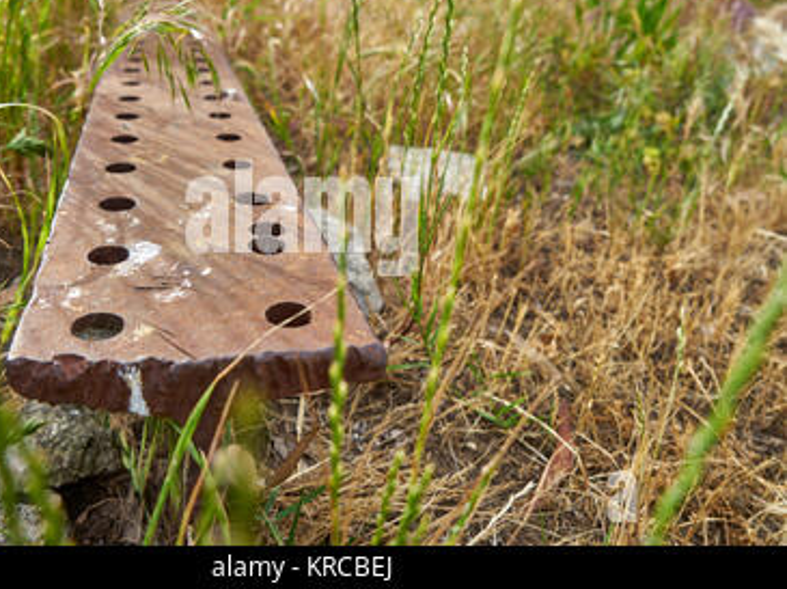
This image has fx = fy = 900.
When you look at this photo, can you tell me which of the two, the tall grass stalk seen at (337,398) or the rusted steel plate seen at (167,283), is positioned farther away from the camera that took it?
the rusted steel plate

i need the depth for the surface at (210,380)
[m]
0.44 m

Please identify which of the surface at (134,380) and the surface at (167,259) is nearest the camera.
the surface at (134,380)

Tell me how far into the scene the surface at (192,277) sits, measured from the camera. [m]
0.49 m

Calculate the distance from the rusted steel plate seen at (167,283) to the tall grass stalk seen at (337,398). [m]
0.18 m

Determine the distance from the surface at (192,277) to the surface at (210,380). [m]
0.08 m

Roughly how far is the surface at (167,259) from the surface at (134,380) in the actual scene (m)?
0.10 m

